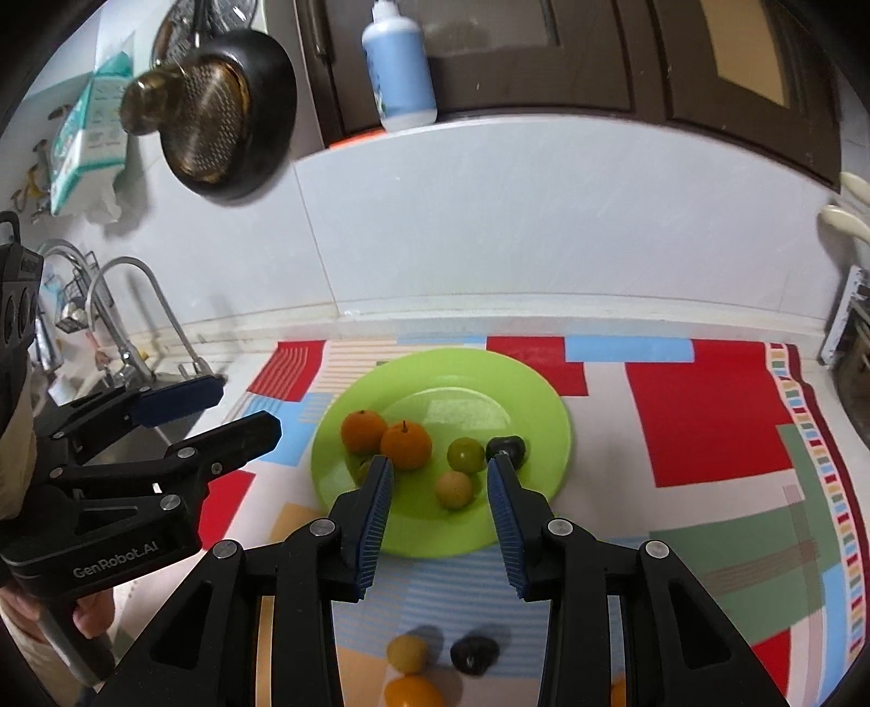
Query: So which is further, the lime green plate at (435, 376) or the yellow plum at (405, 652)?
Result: The lime green plate.
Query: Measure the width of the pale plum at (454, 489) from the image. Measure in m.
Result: 0.027 m.
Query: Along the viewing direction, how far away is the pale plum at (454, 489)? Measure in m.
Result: 0.221 m.
